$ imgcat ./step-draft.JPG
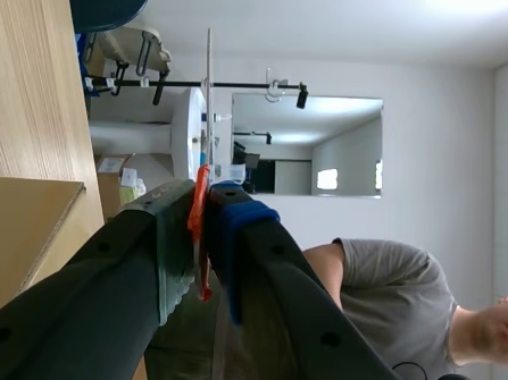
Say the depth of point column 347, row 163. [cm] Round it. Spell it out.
Two hundred seventy-four centimetres.
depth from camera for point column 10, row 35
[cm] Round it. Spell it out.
Thirty-three centimetres.
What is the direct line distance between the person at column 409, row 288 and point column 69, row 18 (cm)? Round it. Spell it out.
Eighty-five centimetres.
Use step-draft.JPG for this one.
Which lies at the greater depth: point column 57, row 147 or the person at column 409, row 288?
The person at column 409, row 288.
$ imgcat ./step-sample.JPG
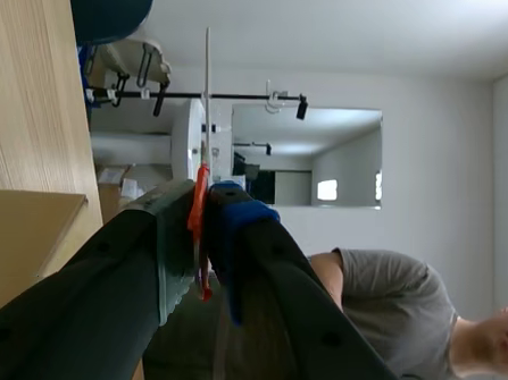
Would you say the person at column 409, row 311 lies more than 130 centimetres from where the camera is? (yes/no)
No.
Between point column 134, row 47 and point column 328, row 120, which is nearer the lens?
Point column 134, row 47.
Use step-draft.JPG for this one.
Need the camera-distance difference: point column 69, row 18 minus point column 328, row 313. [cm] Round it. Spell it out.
Thirty-eight centimetres.
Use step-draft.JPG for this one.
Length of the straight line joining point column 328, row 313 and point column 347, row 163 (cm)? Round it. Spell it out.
Two hundred seventy-three centimetres.
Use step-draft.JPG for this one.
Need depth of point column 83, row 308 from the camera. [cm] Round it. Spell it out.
Seven centimetres.
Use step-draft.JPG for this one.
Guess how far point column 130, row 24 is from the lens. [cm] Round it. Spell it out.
One hundred ninety-one centimetres.
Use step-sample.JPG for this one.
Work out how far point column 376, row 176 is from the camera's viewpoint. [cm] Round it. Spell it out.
Two hundred fifty-nine centimetres.
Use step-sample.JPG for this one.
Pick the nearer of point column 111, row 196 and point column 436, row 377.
Point column 436, row 377.
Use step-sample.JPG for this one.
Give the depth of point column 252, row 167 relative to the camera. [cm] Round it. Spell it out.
Two hundred seventy centimetres.
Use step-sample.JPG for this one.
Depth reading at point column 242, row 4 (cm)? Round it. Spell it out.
One hundred seventy-seven centimetres.
